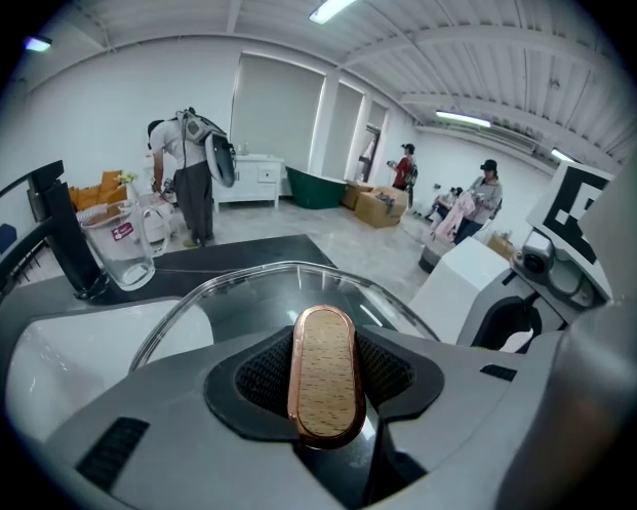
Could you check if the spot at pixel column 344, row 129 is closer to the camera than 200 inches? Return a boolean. true
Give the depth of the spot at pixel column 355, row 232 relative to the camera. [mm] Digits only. 2195
